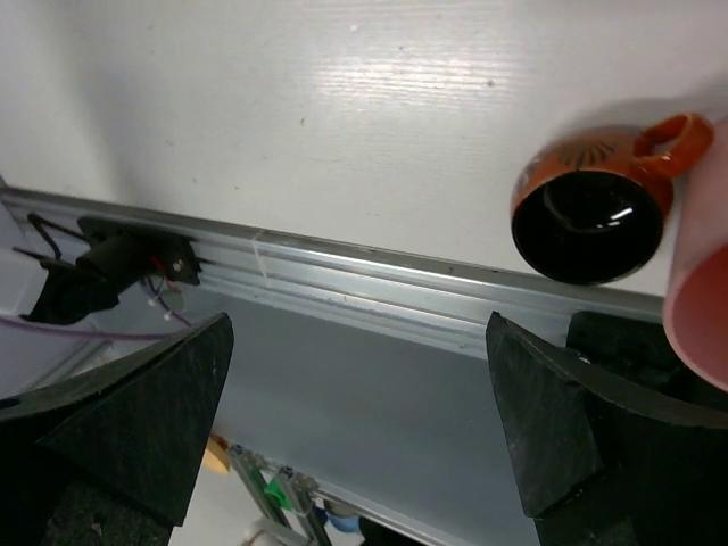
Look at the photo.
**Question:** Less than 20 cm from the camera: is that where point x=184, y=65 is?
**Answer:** no

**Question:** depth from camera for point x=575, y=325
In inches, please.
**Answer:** 13.2 in

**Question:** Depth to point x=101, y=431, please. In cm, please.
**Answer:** 7.9 cm

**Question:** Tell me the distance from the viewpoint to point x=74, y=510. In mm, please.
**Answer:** 73 mm

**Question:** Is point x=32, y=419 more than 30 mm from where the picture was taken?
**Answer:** yes

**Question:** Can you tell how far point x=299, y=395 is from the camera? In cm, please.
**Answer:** 61.2 cm

